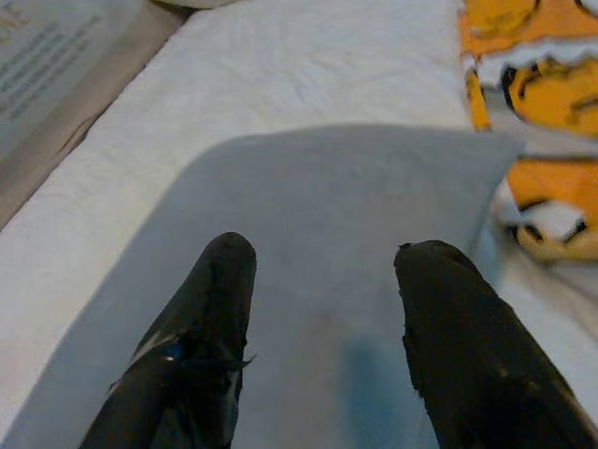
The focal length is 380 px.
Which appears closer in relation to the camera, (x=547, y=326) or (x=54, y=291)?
(x=547, y=326)

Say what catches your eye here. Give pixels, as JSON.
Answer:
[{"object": "pillow", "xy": [328, 282]}]

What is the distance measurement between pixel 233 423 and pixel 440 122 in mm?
412

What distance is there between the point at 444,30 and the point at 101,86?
28.28 inches

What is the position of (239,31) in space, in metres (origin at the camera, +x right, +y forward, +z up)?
(-0.128, 0.839, 0.423)

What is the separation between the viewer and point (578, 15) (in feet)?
1.43

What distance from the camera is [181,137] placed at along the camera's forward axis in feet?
2.06

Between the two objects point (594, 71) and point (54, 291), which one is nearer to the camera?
point (594, 71)

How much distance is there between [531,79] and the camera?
0.39 meters

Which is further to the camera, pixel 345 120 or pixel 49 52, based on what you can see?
pixel 49 52

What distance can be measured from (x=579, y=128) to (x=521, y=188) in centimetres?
8.4

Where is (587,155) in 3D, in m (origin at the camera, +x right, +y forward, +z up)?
(0.235, 0.305, 0.054)

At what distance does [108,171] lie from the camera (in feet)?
2.10

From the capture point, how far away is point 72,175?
0.69 m

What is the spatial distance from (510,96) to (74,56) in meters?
0.85

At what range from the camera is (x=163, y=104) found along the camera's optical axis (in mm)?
740

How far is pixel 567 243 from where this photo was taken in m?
0.26

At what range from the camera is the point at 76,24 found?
2.698 feet
